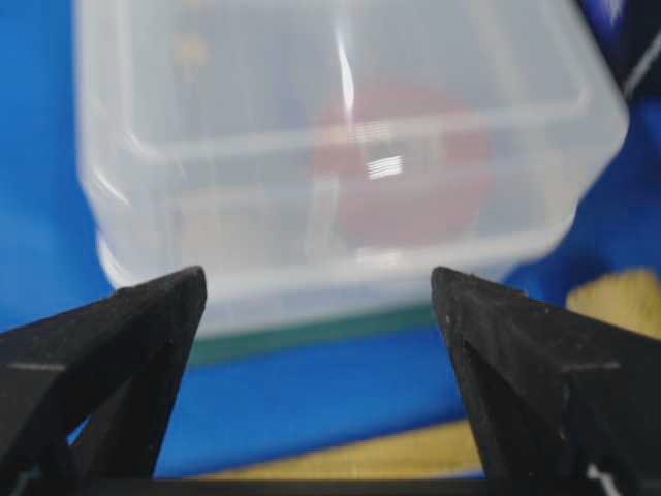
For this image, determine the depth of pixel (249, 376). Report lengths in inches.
12.0
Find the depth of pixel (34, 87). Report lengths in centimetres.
37.2
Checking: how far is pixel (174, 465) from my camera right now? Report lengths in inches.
11.3
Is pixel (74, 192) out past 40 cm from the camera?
no
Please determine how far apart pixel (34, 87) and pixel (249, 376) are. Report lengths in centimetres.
20.7
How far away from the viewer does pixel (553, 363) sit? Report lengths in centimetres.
9.2
